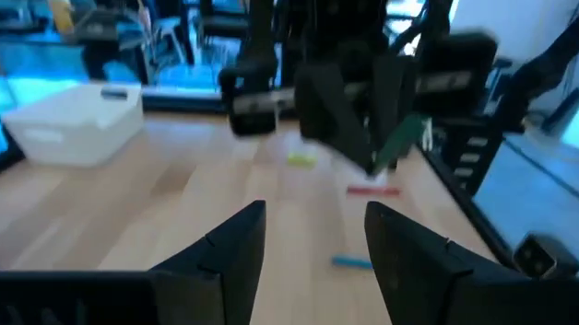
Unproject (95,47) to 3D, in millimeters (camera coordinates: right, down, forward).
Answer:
(-1123, -667, 1722)

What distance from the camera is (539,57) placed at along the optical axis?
607 millimetres

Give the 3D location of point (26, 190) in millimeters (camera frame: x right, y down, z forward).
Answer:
(-386, 41, 435)

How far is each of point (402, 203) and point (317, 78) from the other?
33.2 centimetres

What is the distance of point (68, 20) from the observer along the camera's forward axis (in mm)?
1761

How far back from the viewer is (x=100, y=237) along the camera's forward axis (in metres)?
0.37

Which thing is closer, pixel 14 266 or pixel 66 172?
pixel 14 266

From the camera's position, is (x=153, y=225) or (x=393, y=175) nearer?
(x=153, y=225)

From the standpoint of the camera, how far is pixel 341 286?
32.3cm

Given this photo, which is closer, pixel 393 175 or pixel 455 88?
pixel 455 88

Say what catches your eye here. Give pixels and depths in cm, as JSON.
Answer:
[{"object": "stick", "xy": [373, 191], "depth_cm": 47.9}]

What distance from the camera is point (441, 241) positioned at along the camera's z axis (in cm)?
7.2

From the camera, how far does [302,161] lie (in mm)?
545

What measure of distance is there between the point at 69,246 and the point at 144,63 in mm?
2012

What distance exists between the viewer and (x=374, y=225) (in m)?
0.10

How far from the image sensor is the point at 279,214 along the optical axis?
0.42 metres

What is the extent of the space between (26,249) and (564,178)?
3.00m

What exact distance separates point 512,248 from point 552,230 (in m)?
1.80
